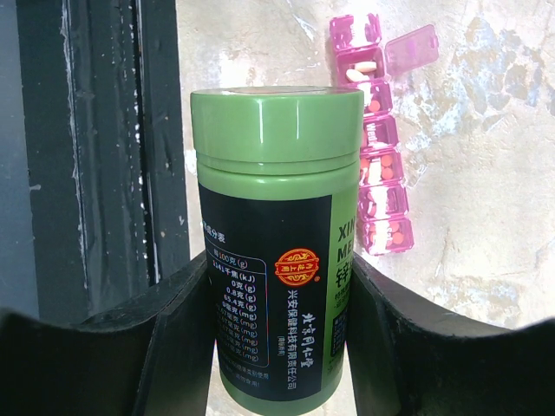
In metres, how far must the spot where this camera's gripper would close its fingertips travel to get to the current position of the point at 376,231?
0.16

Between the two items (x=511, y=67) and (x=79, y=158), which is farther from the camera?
(x=79, y=158)

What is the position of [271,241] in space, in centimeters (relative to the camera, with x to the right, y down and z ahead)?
(-0.3, 0.7, 9.0)

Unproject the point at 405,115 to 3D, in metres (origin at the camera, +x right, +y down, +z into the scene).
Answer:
(0.106, -0.086, 0.298)

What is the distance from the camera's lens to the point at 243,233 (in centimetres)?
9.0

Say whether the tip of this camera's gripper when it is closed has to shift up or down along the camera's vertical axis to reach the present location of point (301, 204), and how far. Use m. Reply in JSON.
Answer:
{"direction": "up", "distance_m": 0.020}

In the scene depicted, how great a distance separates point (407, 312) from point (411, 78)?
0.890 feet

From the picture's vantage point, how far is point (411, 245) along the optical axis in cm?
28.2

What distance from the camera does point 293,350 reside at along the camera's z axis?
10.5 cm

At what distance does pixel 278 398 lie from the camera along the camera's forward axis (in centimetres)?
11.3

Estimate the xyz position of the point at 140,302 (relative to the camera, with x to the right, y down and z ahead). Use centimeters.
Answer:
(-3.7, 2.3, 8.6)

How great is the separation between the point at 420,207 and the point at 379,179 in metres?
0.05

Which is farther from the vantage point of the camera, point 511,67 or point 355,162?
point 511,67

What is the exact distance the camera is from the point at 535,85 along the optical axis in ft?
0.94

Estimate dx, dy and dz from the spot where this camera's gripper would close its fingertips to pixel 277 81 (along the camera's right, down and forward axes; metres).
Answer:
(-0.005, -0.136, 0.157)

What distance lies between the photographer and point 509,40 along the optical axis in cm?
28.8

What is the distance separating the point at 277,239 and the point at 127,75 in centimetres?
30.0

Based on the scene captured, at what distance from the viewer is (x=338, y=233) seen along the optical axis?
96 millimetres

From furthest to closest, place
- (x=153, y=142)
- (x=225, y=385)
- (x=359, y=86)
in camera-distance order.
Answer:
(x=153, y=142) → (x=359, y=86) → (x=225, y=385)

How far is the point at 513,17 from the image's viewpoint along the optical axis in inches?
11.27

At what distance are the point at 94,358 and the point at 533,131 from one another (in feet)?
1.16

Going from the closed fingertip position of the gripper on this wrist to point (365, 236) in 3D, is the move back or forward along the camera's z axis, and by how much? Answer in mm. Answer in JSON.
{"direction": "forward", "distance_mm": 140}

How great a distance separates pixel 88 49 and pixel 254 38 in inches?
6.13

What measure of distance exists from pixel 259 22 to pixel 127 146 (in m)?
0.17

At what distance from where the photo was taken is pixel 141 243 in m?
0.32

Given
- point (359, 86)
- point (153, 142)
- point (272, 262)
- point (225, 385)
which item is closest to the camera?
point (272, 262)

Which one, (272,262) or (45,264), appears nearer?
(272,262)
